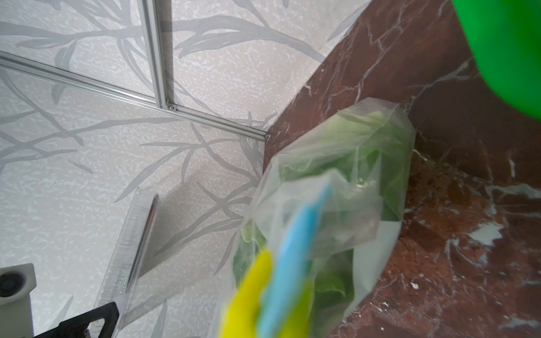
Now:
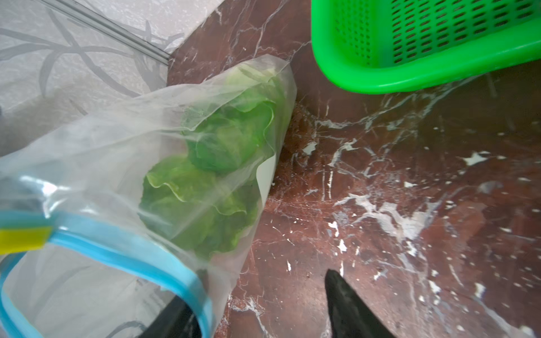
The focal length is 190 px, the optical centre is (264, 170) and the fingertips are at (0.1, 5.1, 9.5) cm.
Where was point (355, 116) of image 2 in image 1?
out of view
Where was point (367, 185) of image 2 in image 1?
out of view
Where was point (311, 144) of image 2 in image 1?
[489, 226]
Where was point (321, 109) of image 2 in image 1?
[494, 166]
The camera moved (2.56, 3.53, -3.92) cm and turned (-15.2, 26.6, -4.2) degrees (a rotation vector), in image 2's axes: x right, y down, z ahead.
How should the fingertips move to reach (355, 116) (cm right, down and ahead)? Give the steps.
In image 1: out of view, so can't triangulate
Depth by eye ≈ 23.1 cm
Right of the camera ≈ 11.1 cm
Down from the camera ≈ -6.1 cm
Offset = (right, down, depth) − fingertips = (11.1, -6.1, 23.1) − (0.1, 5.1, 9.5) = (11.0, -11.2, 13.6) cm
Would closing now pinch that exact spot? no
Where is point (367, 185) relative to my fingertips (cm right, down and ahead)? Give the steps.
In image 1: out of view, so can't triangulate
Depth by eye ≈ 21.5 cm
Right of the camera = (x − centre x) × depth / focal length = (367 − 264) × 21.5 / 190 = 11.7 cm
Down from the camera = (y − centre y) × depth / focal length = (185 − 170) × 21.5 / 190 = 1.7 cm
Offset = (right, down, depth) − fingertips = (11.7, 1.7, 21.5) − (0.1, 5.1, 9.5) = (11.6, -3.4, 12.0) cm
Would closing now pinch that exact spot? no
